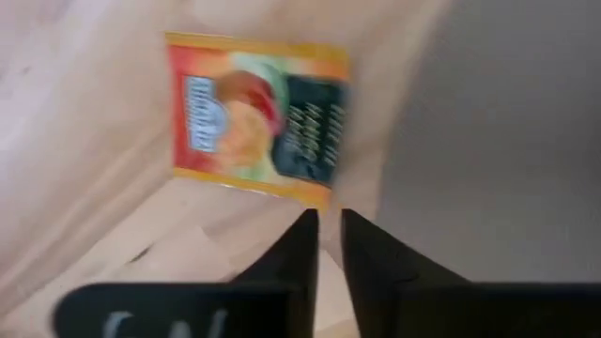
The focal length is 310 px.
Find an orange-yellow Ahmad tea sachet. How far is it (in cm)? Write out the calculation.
Location: (259, 92)
Edges: (246, 187), (258, 42)
Span in the image = √((258 - 246)² + (187 - 42)²) = 145 px
True span ≈ 6.3 cm
Depth = focal length × true span / span in the image = 310 × 6.3 / 145 = 13.5 cm
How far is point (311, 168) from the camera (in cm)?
13.1
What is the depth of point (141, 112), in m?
0.143
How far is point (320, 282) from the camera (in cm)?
15.3
